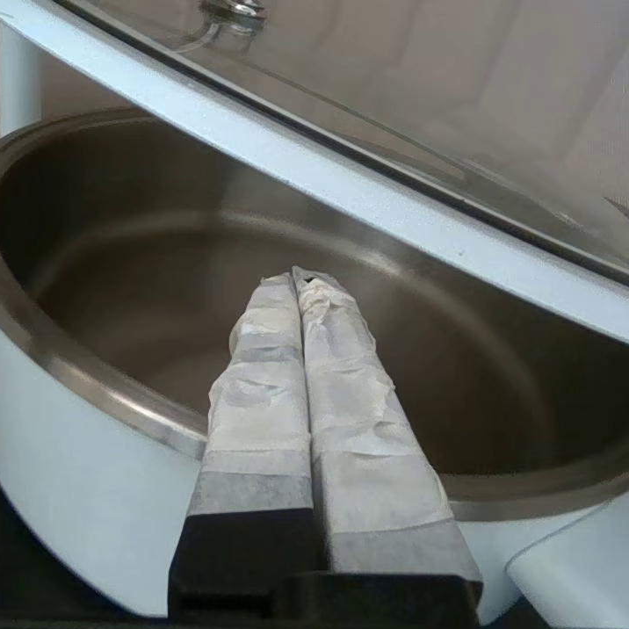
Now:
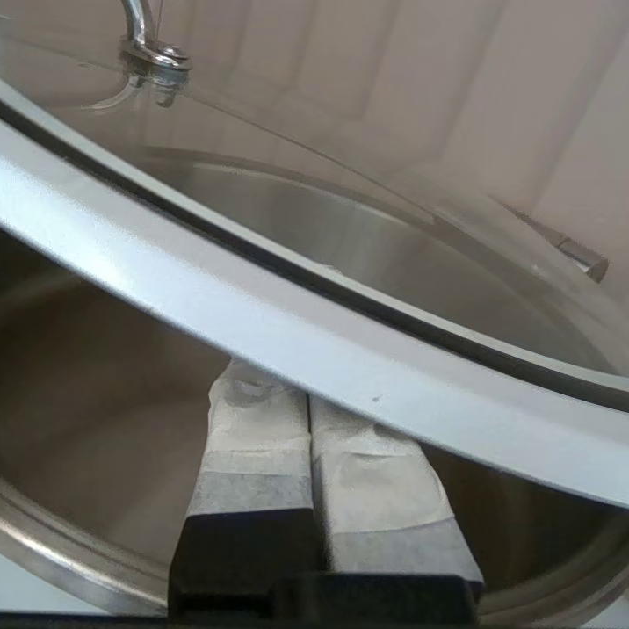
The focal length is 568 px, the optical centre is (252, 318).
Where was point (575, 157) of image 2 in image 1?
[602, 115]
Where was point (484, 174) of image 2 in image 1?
[513, 133]
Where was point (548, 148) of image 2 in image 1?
[576, 106]
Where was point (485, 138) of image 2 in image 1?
[514, 98]
